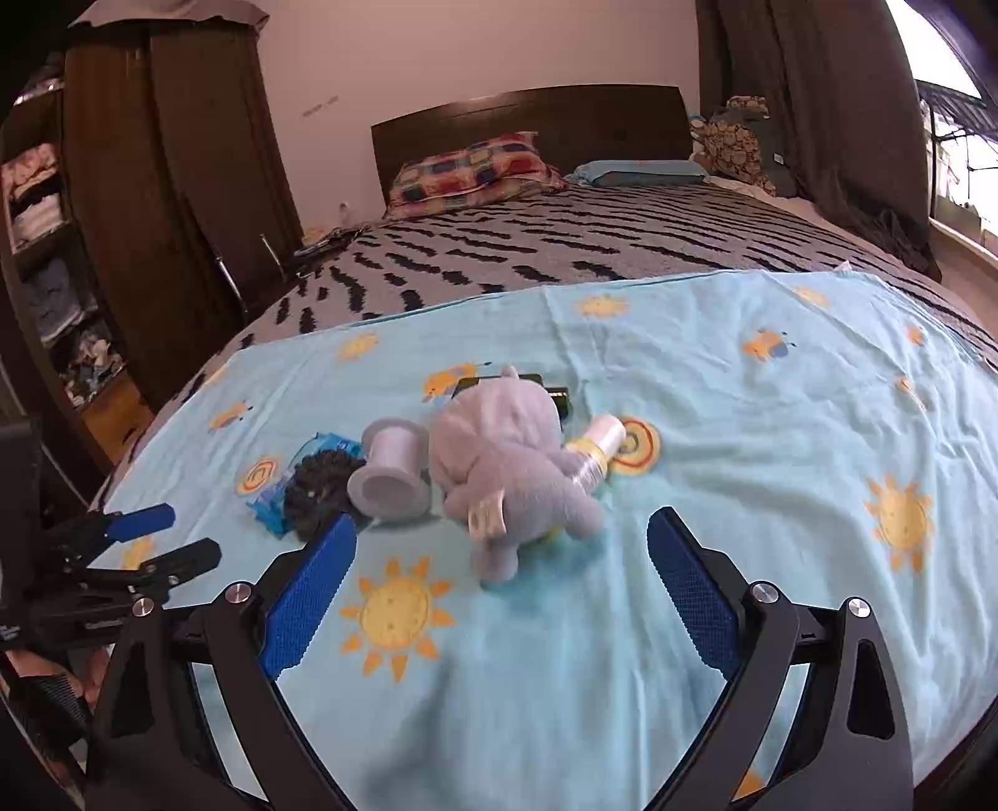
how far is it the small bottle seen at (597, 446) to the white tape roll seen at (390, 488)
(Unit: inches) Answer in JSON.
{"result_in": 4.7}

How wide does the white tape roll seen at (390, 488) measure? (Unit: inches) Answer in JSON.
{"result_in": 1.5}

